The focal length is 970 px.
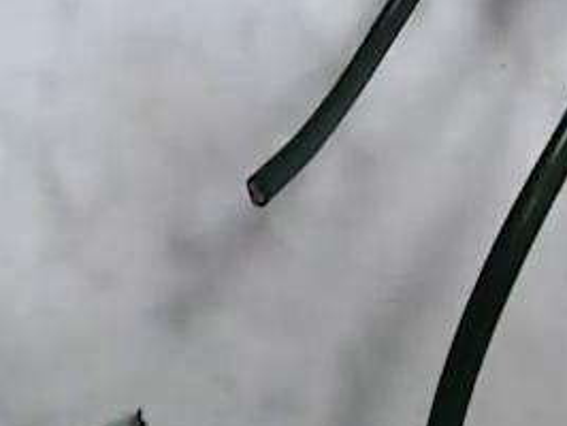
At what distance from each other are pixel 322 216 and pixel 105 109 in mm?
41

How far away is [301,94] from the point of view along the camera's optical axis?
0.529ft

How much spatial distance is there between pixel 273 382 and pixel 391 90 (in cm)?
5.1

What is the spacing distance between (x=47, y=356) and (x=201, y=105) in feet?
0.161

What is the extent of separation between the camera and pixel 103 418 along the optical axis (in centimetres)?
15.4

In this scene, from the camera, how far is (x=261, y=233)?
0.158 meters

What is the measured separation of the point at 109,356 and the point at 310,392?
0.108ft

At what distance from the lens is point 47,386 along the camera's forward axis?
0.155m

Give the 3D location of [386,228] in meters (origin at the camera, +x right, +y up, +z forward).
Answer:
(0.016, -0.003, 0.157)

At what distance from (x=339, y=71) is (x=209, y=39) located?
0.022 metres

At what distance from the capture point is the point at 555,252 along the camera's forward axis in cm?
15.5

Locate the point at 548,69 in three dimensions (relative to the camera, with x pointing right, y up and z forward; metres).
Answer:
(0.041, 0.022, 0.159)

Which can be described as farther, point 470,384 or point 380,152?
point 380,152

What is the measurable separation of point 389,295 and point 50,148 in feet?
0.202

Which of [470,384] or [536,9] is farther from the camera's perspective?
[536,9]

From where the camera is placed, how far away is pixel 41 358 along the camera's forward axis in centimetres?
15.6

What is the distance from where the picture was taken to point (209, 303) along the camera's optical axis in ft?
0.513

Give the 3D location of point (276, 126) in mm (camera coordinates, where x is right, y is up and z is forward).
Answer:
(-1, 14, 161)

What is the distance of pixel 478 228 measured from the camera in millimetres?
156

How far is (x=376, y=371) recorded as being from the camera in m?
0.153
